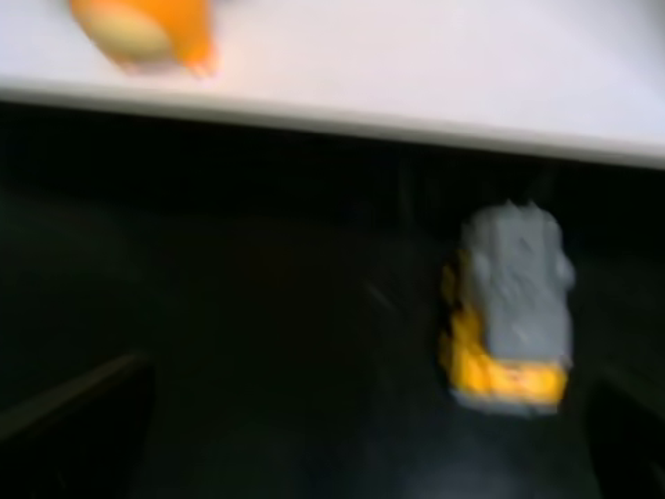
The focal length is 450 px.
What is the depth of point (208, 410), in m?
0.263
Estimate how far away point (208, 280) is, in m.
0.293
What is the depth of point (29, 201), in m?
0.316
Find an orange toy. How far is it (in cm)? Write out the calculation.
Position in the image: (140, 29)
Edges: (89, 37), (209, 37)
Size in the image = 209 - 89 = 120 px
Real size ~ 5.3 cm
Depth = focal length * real size / size in the image = 450 * 5.3 / 120 = 19.9 cm
